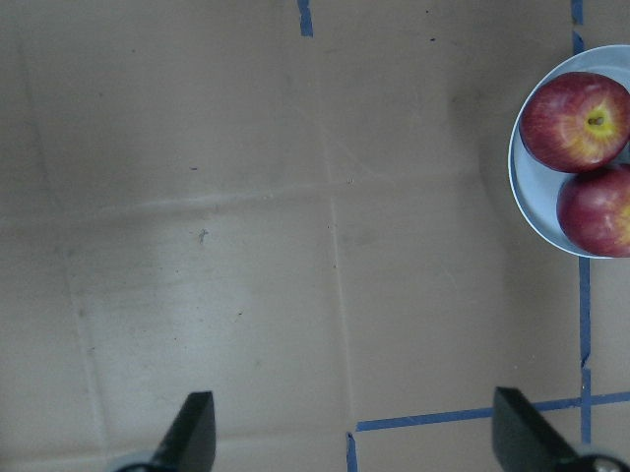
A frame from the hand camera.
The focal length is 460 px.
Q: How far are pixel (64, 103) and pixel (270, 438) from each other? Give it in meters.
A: 0.370 m.
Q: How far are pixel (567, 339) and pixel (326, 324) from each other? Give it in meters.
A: 0.237 m.
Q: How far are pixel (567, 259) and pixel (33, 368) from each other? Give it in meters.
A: 0.524 m.
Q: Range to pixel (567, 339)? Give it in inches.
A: 17.6 in.
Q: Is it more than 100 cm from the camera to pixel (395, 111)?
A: Nope.
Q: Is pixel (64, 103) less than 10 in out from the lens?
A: Nope.
